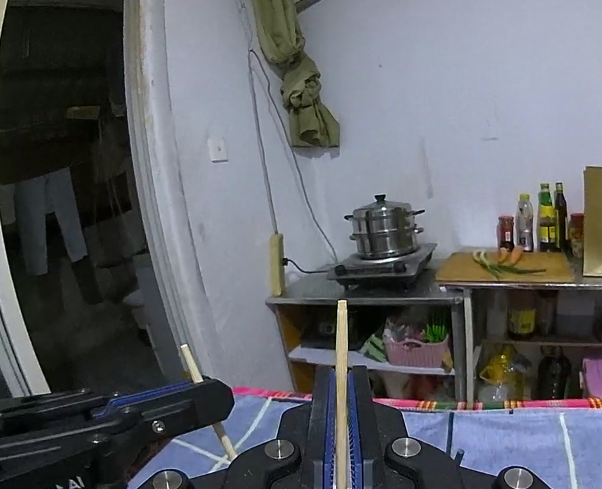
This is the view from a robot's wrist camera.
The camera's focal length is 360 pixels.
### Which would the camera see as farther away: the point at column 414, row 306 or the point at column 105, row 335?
Of the pair the point at column 414, row 306 and the point at column 105, row 335, the one farther out is the point at column 105, row 335.

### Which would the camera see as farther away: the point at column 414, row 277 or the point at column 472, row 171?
Of the pair the point at column 414, row 277 and the point at column 472, row 171, the one farther out is the point at column 472, row 171.

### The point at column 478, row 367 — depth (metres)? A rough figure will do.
Seen from the camera, the point at column 478, row 367 lies at a depth of 1.17 m.

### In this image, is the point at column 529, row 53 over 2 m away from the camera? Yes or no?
no

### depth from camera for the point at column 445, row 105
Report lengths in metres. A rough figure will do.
The point at column 445, row 105 has a depth from the camera of 1.34 m.

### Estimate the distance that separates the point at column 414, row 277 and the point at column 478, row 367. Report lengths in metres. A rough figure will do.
The distance separating the point at column 414, row 277 and the point at column 478, row 367 is roughly 0.44 m.

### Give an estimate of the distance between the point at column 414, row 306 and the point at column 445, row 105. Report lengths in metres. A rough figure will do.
Taking depth into account, the point at column 414, row 306 and the point at column 445, row 105 are 0.84 m apart.

